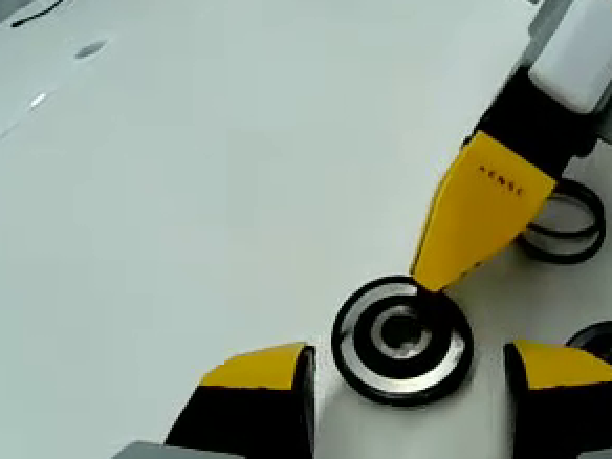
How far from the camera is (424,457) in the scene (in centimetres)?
12.9

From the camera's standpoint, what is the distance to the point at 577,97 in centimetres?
9.4

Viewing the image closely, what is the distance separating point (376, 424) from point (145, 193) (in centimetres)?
17.6

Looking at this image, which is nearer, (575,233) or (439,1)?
(575,233)

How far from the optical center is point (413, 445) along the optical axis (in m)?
0.133

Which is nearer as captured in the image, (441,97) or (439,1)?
(441,97)

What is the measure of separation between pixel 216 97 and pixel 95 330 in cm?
18.0

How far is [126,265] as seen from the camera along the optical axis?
21.2 centimetres

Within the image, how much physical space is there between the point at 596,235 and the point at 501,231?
8.6 centimetres

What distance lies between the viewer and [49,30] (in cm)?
55.8

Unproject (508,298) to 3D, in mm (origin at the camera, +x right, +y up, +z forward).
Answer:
(76, -29, 158)

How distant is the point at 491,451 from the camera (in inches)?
4.88

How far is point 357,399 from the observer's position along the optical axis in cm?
14.8

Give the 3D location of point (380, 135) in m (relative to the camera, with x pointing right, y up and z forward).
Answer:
(0.040, 0.052, 0.237)

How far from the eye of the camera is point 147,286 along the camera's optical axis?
0.201 metres

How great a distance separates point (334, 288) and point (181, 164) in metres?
0.129

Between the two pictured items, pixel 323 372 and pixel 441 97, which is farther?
pixel 441 97
